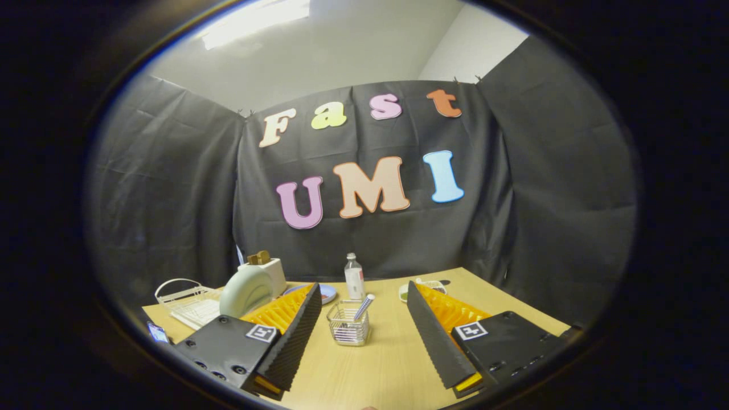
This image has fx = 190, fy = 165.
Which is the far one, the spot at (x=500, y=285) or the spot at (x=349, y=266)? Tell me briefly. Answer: The spot at (x=500, y=285) is further away.
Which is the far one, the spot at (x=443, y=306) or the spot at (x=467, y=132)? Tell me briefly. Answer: The spot at (x=467, y=132) is further away.
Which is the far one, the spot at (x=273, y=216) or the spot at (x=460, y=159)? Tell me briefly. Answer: The spot at (x=273, y=216) is further away.
